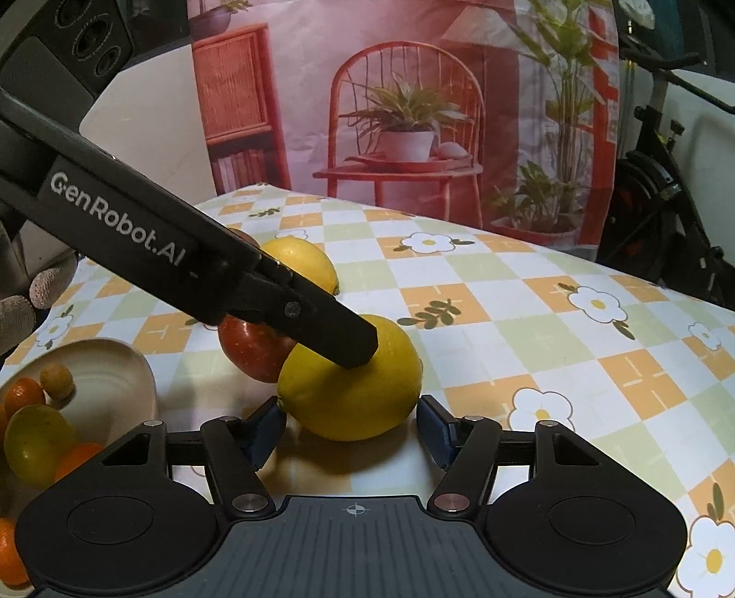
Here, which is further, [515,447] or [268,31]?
[268,31]

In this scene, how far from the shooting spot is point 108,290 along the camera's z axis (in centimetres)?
32.6

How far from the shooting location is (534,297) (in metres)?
0.246

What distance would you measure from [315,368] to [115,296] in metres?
0.315

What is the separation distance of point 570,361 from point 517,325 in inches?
1.91

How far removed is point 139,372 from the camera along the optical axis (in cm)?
17.6

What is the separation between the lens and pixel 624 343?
0.190 meters

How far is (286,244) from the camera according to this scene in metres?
0.230

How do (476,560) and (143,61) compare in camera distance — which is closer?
(476,560)

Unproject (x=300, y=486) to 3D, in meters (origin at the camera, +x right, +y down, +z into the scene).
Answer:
(-0.023, 0.074, 0.141)

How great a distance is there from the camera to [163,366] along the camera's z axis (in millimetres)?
215

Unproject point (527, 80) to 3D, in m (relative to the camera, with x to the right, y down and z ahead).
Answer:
(0.479, -0.658, 0.673)

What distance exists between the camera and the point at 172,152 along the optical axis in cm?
102.5

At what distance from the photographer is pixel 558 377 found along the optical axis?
0.578 feet

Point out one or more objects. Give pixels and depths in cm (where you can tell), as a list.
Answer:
- beige bowl (124, 368): 18.8 cm
- green-yellow fruit (37, 442)

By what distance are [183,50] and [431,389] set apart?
4.303ft

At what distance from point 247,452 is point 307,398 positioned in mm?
32

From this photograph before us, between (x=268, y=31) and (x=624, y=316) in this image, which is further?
(x=268, y=31)
